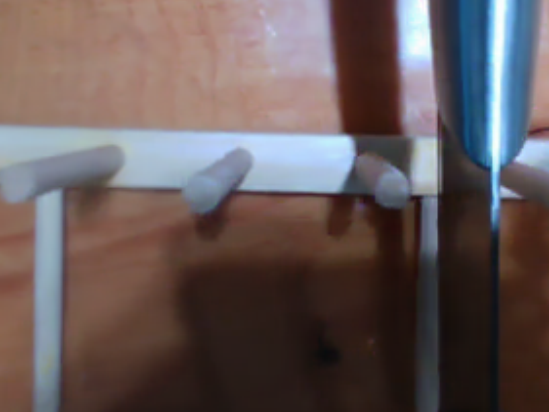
Please tell me the depth of point <399, 151> as seen from the camera. A rough figure will do. 30 cm
Tell me if point <243, 24> is nearer to the camera than 60 cm. Return a boolean. True
Does the gap between the lens and point <223, 4> exceed 10 cm? Return a boolean. True
Depth to point <227, 407>, please. A rough figure will do. 32 cm
Q: distance between point <92, 262> and point <102, 30>? A rough figure will do. 8 cm
Looking at this photo, what's the depth of point <102, 30>? A rough figure will do. 31 cm
Based on this photo, what's the distance between point <399, 151> and point <227, 407>? A rough figure will do. 11 cm
What's the depth of point <92, 262> in this frame? A rough figure will do. 32 cm
